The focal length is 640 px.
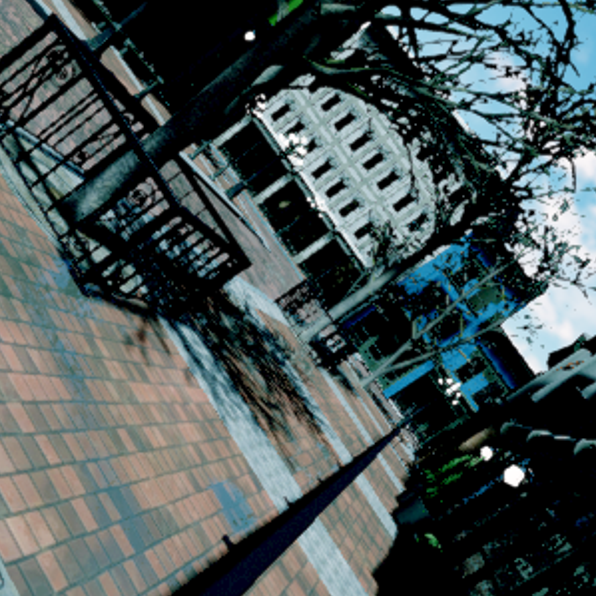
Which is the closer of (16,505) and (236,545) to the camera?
(16,505)

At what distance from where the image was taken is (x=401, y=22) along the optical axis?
16.2ft

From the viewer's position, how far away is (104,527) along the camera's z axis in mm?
3255

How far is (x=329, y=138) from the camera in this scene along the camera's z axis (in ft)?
142

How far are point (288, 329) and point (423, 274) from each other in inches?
1006

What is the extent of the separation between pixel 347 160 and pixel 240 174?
7.33 meters

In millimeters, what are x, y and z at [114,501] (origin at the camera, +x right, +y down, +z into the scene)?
(-1039, 1157, 3504)

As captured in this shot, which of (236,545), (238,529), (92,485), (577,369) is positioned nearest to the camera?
(92,485)

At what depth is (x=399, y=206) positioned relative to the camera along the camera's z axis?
41.7 metres

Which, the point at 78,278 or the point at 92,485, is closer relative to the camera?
the point at 92,485

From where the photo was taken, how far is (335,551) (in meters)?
6.77

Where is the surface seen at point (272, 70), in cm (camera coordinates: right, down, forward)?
(-25, -209, 621)

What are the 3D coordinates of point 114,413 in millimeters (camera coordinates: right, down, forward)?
(-1232, 788, 4219)

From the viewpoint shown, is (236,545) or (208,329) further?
(208,329)

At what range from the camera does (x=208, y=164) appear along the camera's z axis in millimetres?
26997

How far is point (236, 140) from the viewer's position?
147 ft

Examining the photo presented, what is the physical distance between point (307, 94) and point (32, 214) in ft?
135

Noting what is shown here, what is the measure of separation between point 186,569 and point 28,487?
1240mm

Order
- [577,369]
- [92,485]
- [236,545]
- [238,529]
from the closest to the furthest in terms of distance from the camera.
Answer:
[92,485] → [236,545] → [238,529] → [577,369]

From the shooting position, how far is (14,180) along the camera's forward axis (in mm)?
5337

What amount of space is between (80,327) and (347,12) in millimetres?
3110

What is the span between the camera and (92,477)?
347cm

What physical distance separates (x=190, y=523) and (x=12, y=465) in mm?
1551
